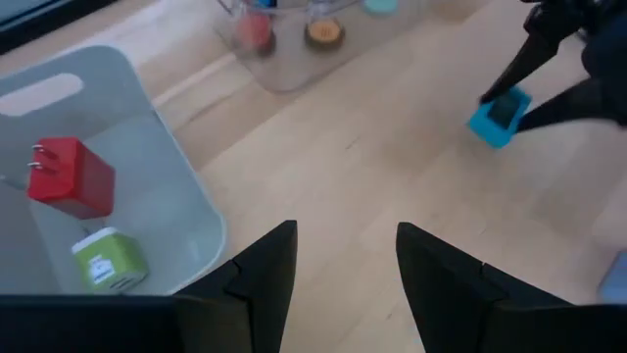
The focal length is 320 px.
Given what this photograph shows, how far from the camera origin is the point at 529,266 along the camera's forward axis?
272 millimetres

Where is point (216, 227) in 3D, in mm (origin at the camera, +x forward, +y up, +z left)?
(265, -40, 84)

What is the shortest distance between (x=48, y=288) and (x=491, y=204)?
369 mm

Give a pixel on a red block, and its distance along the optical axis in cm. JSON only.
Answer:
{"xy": [68, 176], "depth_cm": 21.5}

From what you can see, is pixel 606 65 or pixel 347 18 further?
pixel 347 18

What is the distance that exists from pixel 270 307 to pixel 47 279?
0.25 m

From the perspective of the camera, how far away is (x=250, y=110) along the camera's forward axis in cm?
31.7

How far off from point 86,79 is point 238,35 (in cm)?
15.0

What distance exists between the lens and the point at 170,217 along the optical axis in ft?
0.88

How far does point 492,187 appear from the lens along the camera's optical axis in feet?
0.98

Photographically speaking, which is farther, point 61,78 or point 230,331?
point 61,78

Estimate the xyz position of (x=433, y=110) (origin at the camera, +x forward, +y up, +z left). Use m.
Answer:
(0.331, 0.073, -0.123)

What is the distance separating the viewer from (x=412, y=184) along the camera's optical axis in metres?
0.29

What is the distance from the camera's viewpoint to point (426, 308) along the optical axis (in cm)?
8.2

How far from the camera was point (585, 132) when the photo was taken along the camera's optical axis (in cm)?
33.2

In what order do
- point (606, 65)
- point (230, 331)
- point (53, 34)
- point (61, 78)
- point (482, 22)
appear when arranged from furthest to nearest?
point (482, 22) > point (53, 34) > point (61, 78) > point (606, 65) > point (230, 331)

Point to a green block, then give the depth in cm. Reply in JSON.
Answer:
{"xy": [108, 260], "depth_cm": 21.8}

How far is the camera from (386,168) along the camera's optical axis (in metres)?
0.30

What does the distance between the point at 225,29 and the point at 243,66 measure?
0.05 meters
